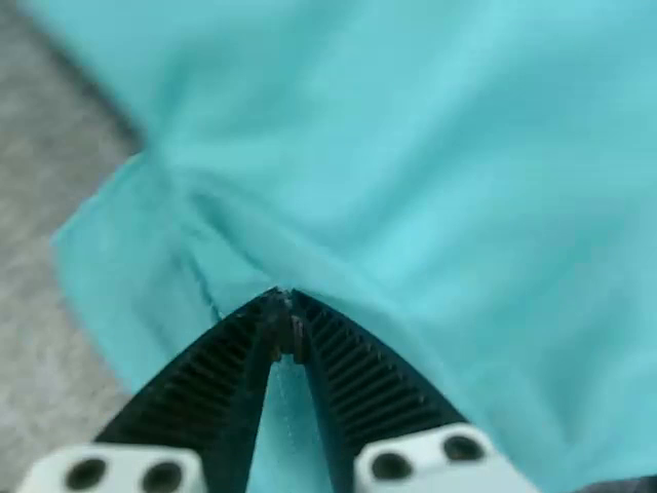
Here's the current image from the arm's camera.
the point at x=437, y=108 camera range: 10.4 cm
the teal shirt @ x=431, y=185 camera range: 11.0 cm
the point at x=481, y=402 camera range: 12.9 cm
the point at x=137, y=370 camera range: 12.4 cm
the point at x=434, y=193 camera range: 11.0 cm
the point at x=355, y=439 camera range: 8.5 cm
the point at x=441, y=152 depth: 10.7 cm
distance camera to the point at x=65, y=320: 12.5 cm
